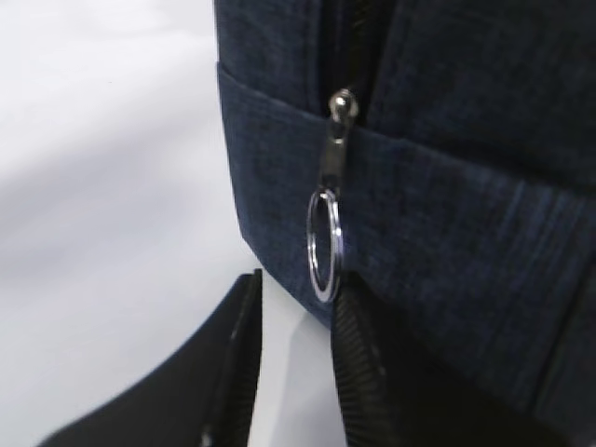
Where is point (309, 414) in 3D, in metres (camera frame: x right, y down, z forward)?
(0.003, 0.069, 0.152)

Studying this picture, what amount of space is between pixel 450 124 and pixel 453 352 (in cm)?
6.1

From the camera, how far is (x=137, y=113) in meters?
0.302

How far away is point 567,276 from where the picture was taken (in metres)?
0.093

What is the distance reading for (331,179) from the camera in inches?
4.49

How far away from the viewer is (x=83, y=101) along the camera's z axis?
0.317 metres

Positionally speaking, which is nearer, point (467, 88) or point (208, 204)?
point (467, 88)

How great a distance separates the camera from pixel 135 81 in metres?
0.338

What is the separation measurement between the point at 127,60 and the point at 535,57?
35.6 centimetres

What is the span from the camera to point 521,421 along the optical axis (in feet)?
0.197

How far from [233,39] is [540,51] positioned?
0.235 ft

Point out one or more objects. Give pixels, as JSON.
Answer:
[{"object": "ring", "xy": [325, 244]}]

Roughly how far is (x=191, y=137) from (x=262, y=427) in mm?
179

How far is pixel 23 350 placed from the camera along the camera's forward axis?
0.173 meters

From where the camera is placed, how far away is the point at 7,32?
1.408 feet

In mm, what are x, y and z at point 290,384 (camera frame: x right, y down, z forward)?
(-3, 62, 160)

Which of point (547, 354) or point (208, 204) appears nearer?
point (547, 354)

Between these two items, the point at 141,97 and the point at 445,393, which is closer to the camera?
the point at 445,393
